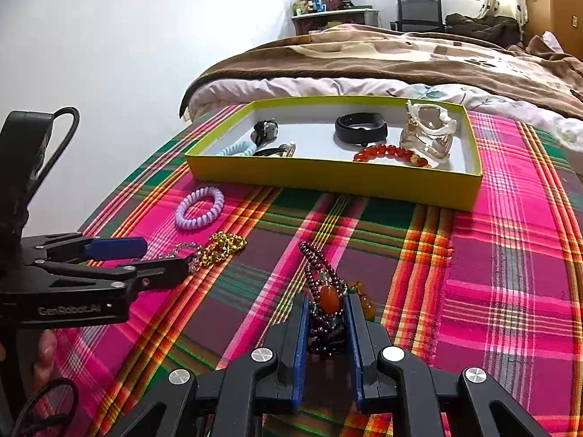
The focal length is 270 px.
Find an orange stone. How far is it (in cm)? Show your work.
Location: (329, 299)
Edge pixels: (329, 285), (329, 314)
Apparent size = 314 - 285 = 29 px
True size ≈ 1.2 cm
Depth = focal length * true size / apparent size = 270 * 1.2 / 29 = 11.2 cm
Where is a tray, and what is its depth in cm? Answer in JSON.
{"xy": [322, 164], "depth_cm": 20.3}
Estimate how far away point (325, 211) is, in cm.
21.0
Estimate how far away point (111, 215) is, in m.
0.26
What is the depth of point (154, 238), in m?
0.22
